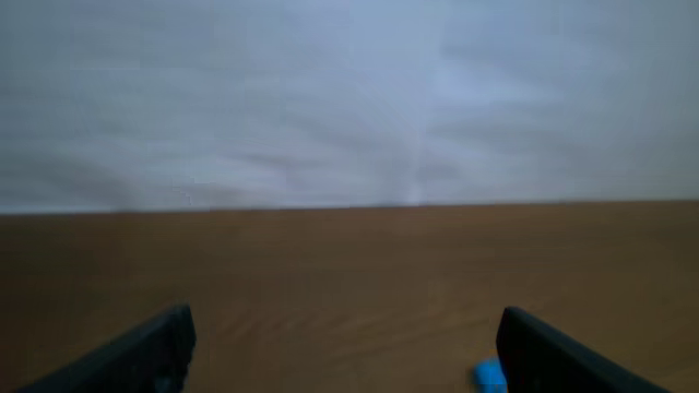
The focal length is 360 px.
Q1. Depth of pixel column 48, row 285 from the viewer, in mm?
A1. 490mm.

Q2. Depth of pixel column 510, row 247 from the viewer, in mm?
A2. 639mm.

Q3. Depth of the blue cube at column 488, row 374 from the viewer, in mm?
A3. 397mm.

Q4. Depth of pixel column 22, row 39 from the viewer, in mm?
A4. 474mm.

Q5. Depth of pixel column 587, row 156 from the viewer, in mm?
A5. 731mm.

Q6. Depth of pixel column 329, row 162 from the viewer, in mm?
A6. 655mm.

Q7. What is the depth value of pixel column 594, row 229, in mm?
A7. 708mm.

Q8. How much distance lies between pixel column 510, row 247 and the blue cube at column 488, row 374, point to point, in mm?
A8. 300mm.

